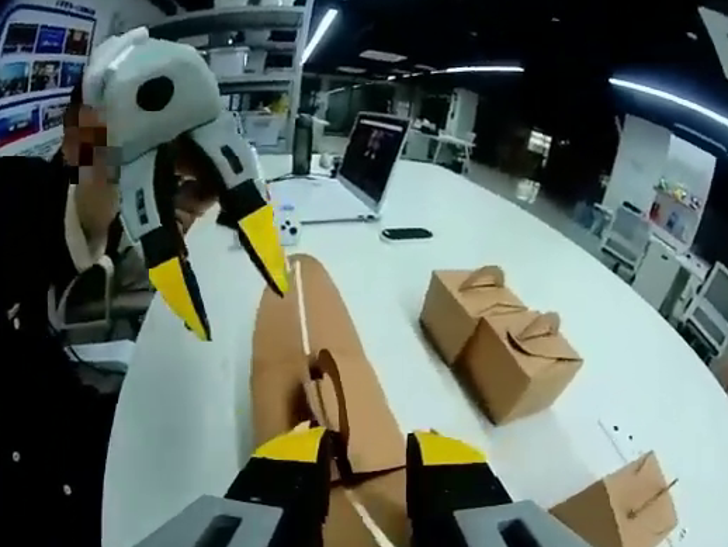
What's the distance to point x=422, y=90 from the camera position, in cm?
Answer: approximately 518.5 cm
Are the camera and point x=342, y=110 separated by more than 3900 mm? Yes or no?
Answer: yes
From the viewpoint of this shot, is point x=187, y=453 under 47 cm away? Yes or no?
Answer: yes
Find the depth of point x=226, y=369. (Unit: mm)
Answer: approximately 298 mm
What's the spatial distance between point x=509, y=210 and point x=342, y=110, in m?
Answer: approximately 5.484 m
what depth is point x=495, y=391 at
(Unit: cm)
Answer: approximately 27.4 cm
